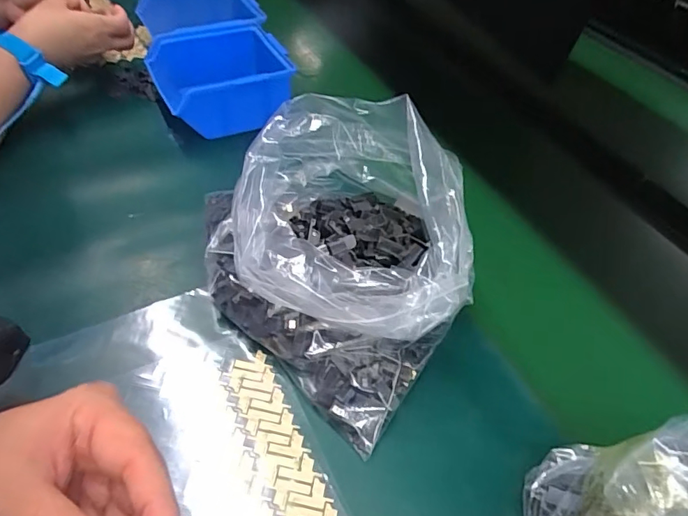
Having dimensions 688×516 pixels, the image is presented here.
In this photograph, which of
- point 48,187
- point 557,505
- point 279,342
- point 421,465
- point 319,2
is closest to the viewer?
point 557,505

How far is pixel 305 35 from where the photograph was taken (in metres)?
0.92

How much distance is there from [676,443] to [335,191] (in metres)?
0.30

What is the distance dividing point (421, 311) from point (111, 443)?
0.627ft

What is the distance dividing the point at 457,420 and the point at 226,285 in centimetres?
19.3

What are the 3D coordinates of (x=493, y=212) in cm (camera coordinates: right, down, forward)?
(15.6, -4.8, 52.1)

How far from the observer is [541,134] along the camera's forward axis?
0.67 m

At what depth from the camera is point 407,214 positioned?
1.482ft

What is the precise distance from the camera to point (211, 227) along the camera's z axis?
43.6 cm

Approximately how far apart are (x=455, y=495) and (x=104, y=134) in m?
0.47

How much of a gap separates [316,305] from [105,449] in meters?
0.16

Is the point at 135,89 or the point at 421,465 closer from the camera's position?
the point at 421,465

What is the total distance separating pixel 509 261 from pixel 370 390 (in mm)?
219

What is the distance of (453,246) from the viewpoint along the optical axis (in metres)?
0.33

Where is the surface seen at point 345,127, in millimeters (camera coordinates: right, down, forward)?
(1, -106, 406)

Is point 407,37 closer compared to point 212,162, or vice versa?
point 212,162

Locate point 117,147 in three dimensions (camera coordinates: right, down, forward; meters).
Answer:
(-0.232, -0.113, 0.513)

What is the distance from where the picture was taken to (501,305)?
1.433 ft

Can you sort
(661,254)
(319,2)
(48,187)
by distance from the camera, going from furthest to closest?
(319,2)
(661,254)
(48,187)

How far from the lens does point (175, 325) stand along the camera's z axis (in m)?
0.38

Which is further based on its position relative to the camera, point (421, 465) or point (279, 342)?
point (279, 342)

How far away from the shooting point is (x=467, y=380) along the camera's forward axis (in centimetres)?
37.6

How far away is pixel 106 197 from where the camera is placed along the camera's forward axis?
0.47 metres
